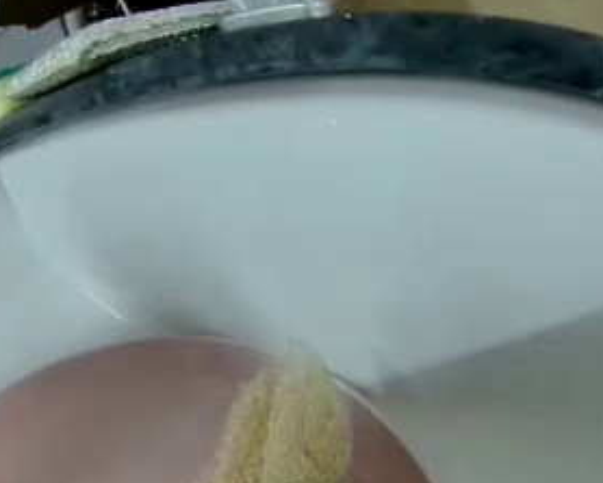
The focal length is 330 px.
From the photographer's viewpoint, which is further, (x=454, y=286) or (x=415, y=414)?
(x=415, y=414)

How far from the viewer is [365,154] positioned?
3.81 inches

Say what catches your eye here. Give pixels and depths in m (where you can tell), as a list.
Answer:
- plate (53, 442): 0.126 m
- tan mesh sponge (287, 471)

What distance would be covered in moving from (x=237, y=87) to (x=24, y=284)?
0.678 feet

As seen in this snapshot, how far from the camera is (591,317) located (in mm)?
82

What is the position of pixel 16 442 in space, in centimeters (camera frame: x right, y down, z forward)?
(-15.4, 9.6, 11.8)

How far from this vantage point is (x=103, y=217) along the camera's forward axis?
0.539 ft

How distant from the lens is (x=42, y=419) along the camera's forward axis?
0.130 metres

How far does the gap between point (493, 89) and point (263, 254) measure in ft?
0.310

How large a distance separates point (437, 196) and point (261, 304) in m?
0.088

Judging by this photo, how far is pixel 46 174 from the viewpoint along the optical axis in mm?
169

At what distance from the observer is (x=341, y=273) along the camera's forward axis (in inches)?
4.71

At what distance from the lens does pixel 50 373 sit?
0.143 m

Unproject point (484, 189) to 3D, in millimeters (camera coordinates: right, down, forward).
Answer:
(50, -16, 86)

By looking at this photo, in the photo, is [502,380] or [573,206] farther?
[502,380]

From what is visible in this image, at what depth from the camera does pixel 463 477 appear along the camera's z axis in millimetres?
109

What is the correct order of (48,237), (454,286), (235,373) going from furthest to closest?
(48,237), (235,373), (454,286)

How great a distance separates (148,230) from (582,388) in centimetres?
19.6
